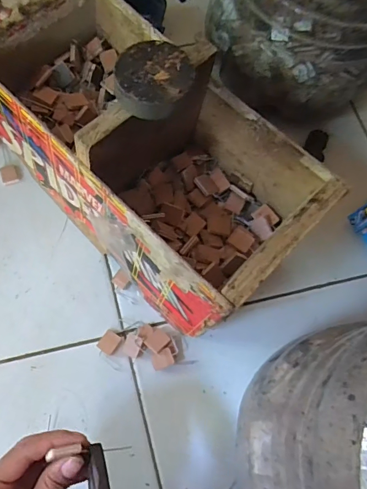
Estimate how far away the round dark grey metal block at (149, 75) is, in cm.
32.9
